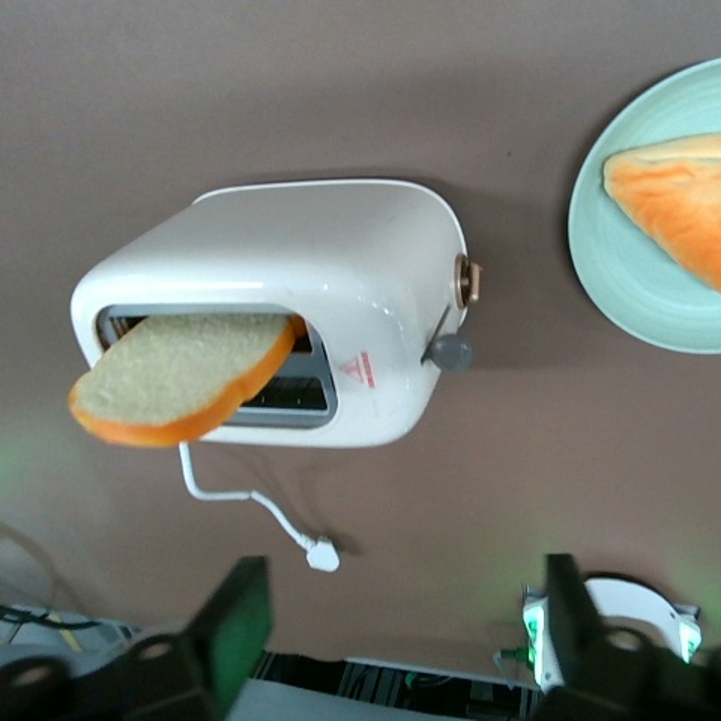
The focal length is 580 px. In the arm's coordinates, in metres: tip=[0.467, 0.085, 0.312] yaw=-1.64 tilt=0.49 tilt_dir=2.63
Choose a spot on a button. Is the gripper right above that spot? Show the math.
Button: pixel (448, 352)
Going straight down, the gripper lands at: (533, 199)
Gap right in the picture ≈ -0.031 m
Gap up in the picture ≈ -0.043 m
Picture right, in the arm's axes = (cos(yaw), sin(yaw)) = (cos(-1.64), sin(-1.64)) = (-0.069, -0.998)
Picture up, in the arm's axes = (-sin(yaw), cos(yaw)) = (0.998, -0.069)
Move = gap right × picture right + gap up × picture up = -0.031 × (-0.069, -0.998) + (-0.043) × (0.998, -0.069) = (-0.041, 0.034) m
New position = tip + move = (0.467, 0.085) + (-0.041, 0.034) = (0.426, 0.119) m
Distance to move = √((-0.041)² + 0.034²) = 0.053 m
Lined up (within 0.02 m)? 0.053 ≥ 0.02, so no
